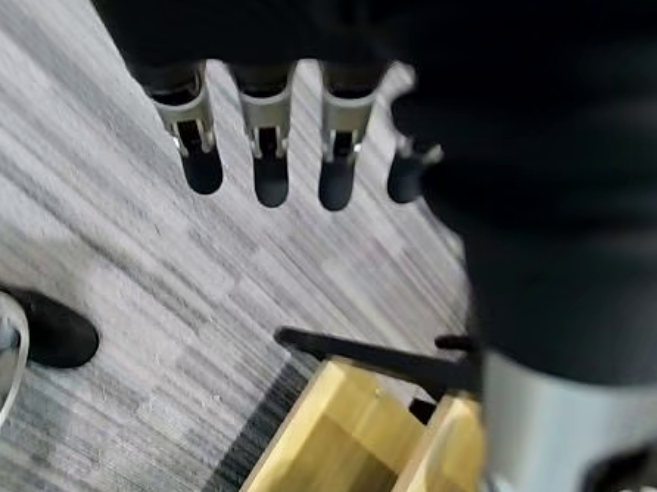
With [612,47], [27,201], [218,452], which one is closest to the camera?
[612,47]

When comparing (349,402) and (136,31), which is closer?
(136,31)

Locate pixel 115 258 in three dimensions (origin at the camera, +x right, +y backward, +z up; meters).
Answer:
(-0.244, -0.538, -0.016)

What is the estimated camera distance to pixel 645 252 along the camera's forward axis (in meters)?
0.04

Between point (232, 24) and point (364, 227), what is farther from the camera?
point (364, 227)

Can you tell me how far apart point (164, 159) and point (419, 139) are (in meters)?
0.56

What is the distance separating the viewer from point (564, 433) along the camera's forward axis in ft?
0.18

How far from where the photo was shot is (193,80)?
0.13m

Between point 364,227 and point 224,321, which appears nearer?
point 224,321

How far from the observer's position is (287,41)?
0.274 feet

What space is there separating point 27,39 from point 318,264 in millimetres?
428

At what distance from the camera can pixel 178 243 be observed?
57.6cm

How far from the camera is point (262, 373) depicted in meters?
0.62

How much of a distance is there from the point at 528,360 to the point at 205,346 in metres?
0.57

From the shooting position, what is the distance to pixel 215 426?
0.58 meters

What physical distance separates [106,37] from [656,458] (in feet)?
2.09

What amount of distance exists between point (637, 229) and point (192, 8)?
0.231 ft

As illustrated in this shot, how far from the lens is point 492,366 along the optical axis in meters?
0.06

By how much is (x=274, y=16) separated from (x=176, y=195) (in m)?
0.53

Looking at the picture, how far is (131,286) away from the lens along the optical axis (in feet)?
1.78

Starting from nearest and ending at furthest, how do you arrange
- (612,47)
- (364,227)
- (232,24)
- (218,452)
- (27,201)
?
1. (612,47)
2. (232,24)
3. (27,201)
4. (218,452)
5. (364,227)

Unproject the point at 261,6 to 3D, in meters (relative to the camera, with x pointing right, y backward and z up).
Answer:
(-0.010, -0.073, 0.036)

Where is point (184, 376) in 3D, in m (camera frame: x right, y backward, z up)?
(-0.177, -0.567, -0.163)
